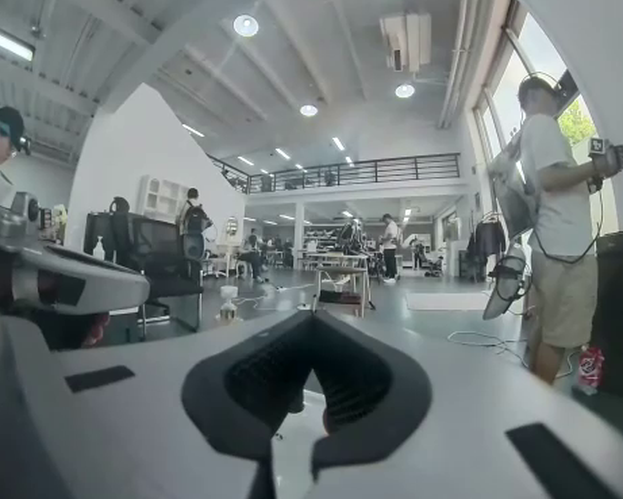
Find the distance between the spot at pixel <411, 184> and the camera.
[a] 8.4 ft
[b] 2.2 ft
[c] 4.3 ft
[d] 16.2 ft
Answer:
d
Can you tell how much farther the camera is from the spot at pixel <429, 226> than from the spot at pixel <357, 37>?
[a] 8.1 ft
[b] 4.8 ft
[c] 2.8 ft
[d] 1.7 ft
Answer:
a
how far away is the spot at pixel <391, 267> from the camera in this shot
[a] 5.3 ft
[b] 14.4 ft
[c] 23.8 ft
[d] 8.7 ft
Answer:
b
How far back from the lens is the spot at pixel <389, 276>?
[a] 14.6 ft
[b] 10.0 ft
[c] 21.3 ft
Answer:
a
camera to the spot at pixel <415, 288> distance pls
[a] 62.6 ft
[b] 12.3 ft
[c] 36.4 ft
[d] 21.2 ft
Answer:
b
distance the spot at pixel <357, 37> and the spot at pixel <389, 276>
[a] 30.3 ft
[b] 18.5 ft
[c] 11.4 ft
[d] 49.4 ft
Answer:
b
